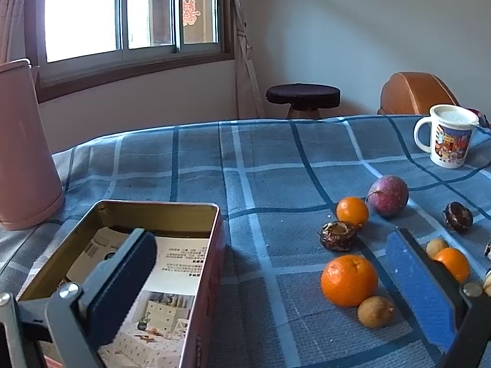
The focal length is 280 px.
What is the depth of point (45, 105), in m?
0.847
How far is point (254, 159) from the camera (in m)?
0.437
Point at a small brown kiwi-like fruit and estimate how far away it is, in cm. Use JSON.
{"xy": [374, 311], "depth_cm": 17.1}
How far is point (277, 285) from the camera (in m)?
0.222
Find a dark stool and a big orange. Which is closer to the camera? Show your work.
Dark stool: at (306, 98), depth ≈ 208.7 cm
Big orange: at (349, 278), depth ≈ 19.6 cm
Compare the depths: 19.6 < 208.7
Closer to the camera: big orange
